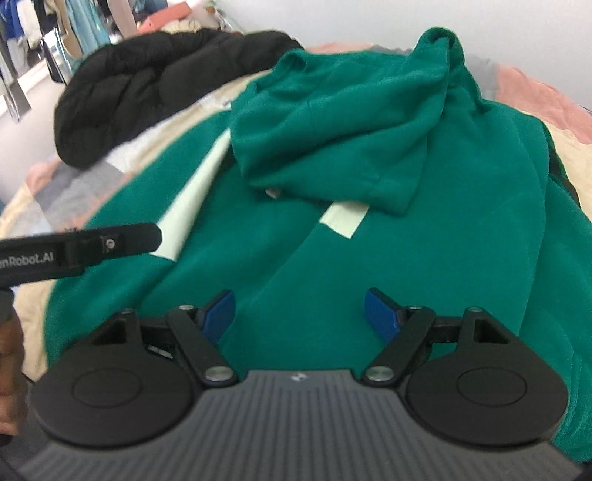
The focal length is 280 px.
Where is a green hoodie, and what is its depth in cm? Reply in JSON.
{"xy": [461, 218], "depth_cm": 19.4}
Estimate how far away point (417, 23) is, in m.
1.028
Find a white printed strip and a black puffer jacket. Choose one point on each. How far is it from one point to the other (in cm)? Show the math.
White printed strip: at (344, 218), depth: about 20.9 cm
Black puffer jacket: at (132, 84), depth: about 44.5 cm
Offset in the image plane: about 50.5 cm
Depth offset = 44.5 - 20.9 = 23.6 cm
Total distance = sqrt(offset in the image plane^2 + depth offset^2) = sqrt(50.5^2 + 23.6^2) = 55.7 cm
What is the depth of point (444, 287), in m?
0.163
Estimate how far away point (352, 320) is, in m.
0.157
